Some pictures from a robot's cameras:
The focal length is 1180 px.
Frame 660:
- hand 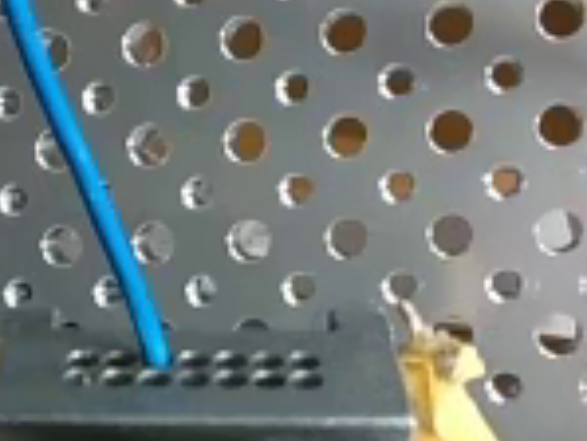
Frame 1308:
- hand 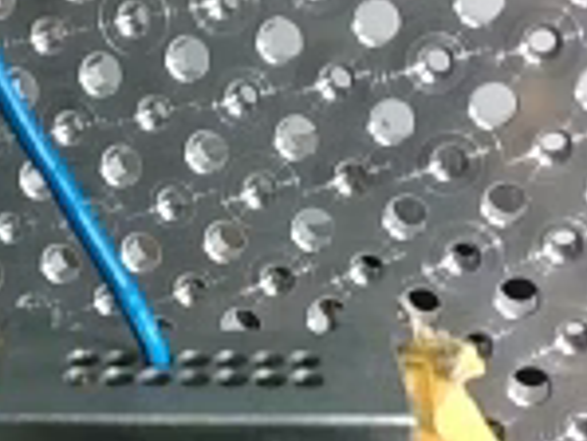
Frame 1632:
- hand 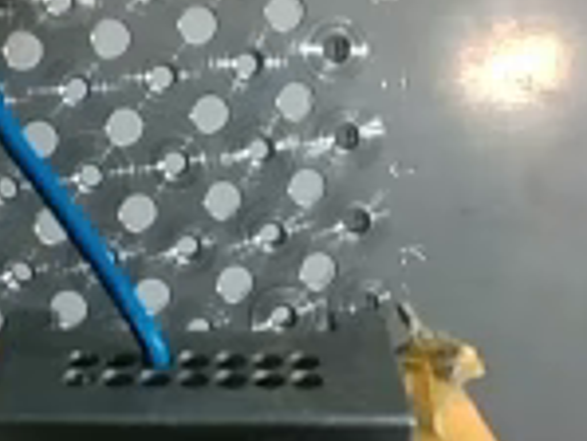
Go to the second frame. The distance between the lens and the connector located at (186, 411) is 0.111 metres.
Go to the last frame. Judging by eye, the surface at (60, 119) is 0.298 metres from the camera.
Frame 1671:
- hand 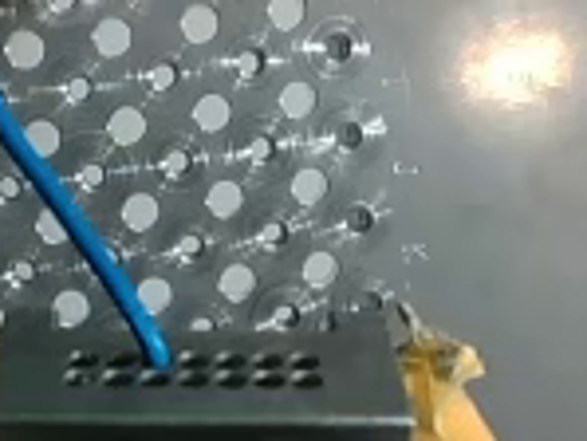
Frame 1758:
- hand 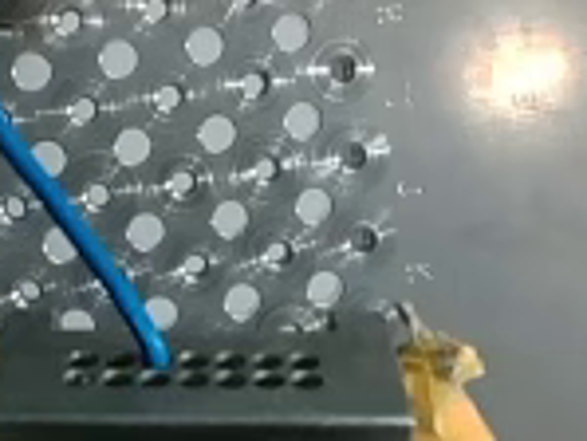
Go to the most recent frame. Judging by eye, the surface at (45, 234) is 0.301 metres from the camera.
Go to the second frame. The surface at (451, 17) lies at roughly 0.238 metres from the camera.
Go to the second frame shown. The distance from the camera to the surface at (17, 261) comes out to 0.269 metres.
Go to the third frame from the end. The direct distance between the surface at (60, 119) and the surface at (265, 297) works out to 0.069 metres.
